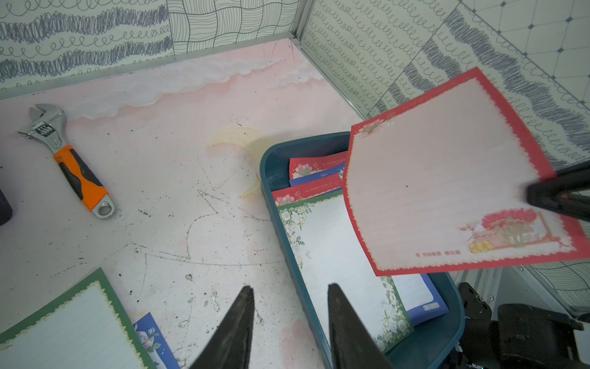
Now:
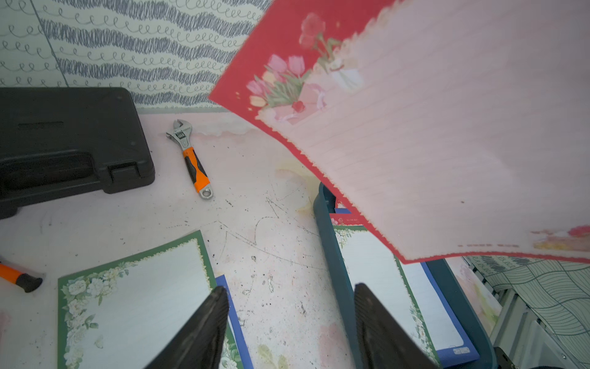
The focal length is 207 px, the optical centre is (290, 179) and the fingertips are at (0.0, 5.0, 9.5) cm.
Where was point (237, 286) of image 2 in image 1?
[170, 320]
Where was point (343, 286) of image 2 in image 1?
[298, 277]
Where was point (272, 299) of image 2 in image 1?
[219, 320]
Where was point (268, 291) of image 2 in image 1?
[212, 312]
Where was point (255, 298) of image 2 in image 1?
[197, 327]
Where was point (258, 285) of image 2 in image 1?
[199, 309]
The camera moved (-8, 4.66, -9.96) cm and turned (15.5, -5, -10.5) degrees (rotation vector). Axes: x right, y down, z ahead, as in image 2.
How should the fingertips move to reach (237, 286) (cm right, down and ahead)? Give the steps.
Same point in image 1: (170, 320)
Lens distortion: small
Corrected for the turn = (170, 320) rotated by (-15.5, 5, 10.5) degrees = (135, 379)
Shift in x = 135 − 237 = -102 px
Pixels from centre = 135 − 290 = -155 px
Depth = (focal length × move right − pixels from centre × move ahead) / shift = (207 × (-8) − (-155) × (-9.96)) / (-102) = (-1656 − 1543.8) / (-102) = -3199.8 / (-102) = 31.4 cm
Right of the camera ≈ -8.1 cm
Down from the camera ≈ 15.1 cm
Offset = (right, down, depth) − fingertips = (-8.1, 15.1, 31.4) − (0.0, 5.0, 9.5) = (-8.1, 10.1, 21.9) cm
Between the fingers? no
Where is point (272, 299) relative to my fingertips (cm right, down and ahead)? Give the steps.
Same point in image 1: (219, 320)
Lens distortion: small
Corrected for the turn = (219, 320) rotated by (-15.5, 5, 10.5) degrees = (188, 396)
Shift in y = 396 − 299 = 97 px
Pixels from centre = 396 − 179 = 217 px
Depth = (focal length × move down − pixels from centre × move ahead) / shift = (207 × 4.66 − 217 × (-9.96)) / 97 = (964.62 − (-2161.32)) / 97 = 3125.94 / 97 = 32.2 cm
Right of the camera ≈ -2.9 cm
Down from the camera ≈ 17.4 cm
Offset = (right, down, depth) − fingertips = (-2.9, 17.4, 32.2) − (0.0, 5.0, 9.5) = (-2.9, 12.4, 22.7) cm
Between the fingers? no
